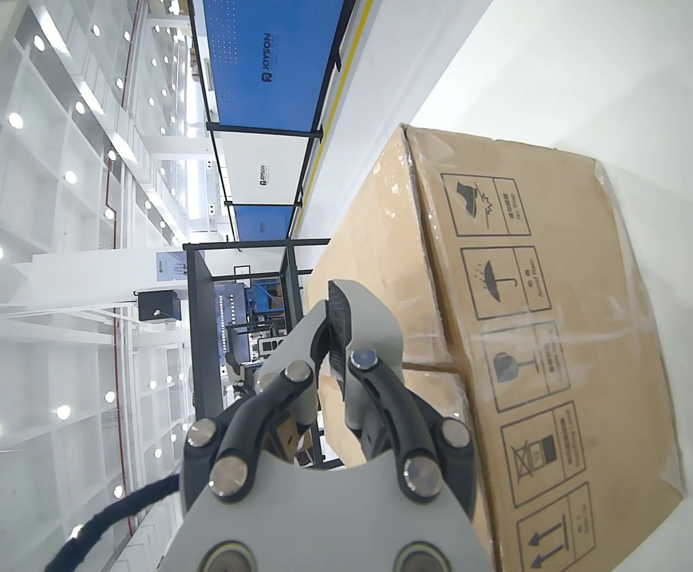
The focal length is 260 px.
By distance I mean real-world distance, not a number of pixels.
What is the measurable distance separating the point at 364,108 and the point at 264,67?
0.95 metres

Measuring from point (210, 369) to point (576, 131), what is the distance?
3.459 ft

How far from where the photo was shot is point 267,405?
0.08m

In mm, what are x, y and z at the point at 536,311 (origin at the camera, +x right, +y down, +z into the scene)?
(102, 8, 130)

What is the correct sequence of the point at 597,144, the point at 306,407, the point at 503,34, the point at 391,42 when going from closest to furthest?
the point at 306,407, the point at 597,144, the point at 503,34, the point at 391,42

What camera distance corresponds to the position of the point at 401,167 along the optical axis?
0.437ft

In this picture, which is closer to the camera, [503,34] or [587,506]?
[587,506]

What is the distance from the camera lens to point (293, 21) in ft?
5.63

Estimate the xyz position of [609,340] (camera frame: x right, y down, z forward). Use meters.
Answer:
(0.160, 0.025, 0.143)

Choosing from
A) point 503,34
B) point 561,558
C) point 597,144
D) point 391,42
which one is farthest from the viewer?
point 391,42

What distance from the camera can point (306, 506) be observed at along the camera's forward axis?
0.06 metres

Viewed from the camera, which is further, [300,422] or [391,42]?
[391,42]

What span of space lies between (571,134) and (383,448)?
26.2cm

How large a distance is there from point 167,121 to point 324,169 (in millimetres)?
4195

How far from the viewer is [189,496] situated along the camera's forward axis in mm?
63

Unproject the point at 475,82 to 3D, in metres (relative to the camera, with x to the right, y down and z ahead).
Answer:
(0.148, -0.227, 0.256)

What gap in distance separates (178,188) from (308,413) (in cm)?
607.4

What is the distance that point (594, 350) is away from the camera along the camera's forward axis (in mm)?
138

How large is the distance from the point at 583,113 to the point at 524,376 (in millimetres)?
205

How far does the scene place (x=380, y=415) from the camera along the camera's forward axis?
79 mm

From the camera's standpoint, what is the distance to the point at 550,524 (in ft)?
0.37

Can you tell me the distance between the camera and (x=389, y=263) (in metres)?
0.16

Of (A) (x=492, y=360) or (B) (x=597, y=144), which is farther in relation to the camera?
(B) (x=597, y=144)
